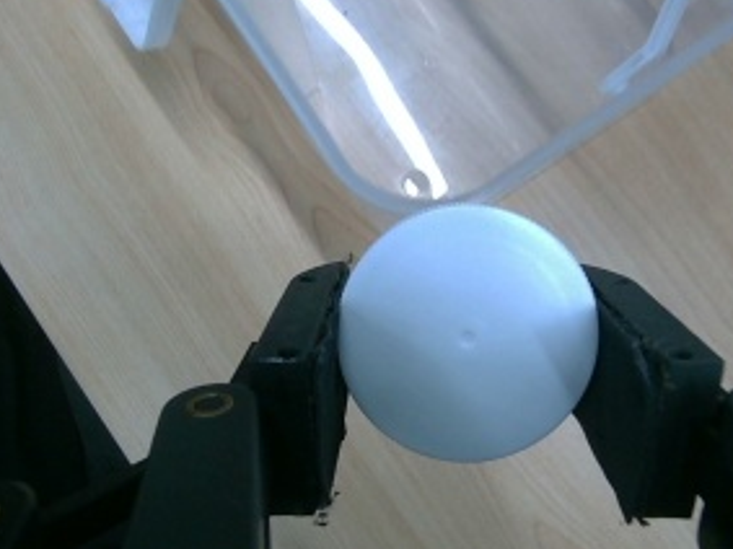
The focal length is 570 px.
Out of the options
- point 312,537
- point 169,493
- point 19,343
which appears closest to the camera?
point 169,493

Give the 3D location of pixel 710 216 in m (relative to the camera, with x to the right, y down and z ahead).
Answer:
(0.165, -0.028, 0.256)

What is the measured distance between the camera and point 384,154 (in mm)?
268

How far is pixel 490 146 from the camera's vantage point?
26.6cm

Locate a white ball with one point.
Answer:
(464, 335)

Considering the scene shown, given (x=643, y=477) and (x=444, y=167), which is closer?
(x=643, y=477)

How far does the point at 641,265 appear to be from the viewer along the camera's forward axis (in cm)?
25.6

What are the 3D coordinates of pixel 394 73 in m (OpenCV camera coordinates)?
(0.014, -0.097, 0.271)

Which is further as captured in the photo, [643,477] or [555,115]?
[555,115]

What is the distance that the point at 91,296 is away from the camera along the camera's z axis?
27.0cm

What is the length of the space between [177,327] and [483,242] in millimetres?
211

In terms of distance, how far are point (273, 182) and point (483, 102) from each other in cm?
10.8

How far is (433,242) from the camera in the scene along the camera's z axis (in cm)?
8.5

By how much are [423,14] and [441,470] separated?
0.712ft

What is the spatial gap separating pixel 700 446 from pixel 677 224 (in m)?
0.220

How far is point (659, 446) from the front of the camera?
6.9cm

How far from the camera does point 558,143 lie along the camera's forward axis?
264 mm

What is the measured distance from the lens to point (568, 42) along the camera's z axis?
0.881 feet
